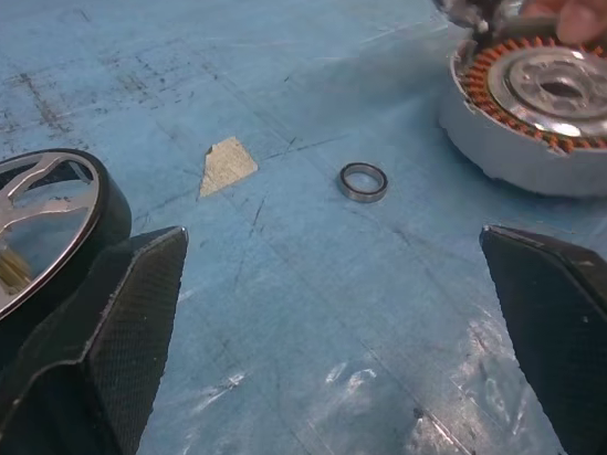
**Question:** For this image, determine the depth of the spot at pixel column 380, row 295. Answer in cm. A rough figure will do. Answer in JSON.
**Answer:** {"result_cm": 15}

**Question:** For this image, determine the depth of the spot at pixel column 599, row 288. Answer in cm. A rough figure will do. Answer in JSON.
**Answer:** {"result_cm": 7}

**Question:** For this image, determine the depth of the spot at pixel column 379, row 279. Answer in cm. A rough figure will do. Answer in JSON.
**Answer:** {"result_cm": 15}

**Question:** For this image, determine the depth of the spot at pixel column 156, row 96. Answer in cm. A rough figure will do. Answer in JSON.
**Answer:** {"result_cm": 21}

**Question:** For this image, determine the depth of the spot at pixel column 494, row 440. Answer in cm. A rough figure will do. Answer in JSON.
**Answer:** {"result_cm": 12}

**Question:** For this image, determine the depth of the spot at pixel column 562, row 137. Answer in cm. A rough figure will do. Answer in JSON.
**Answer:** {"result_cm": 16}

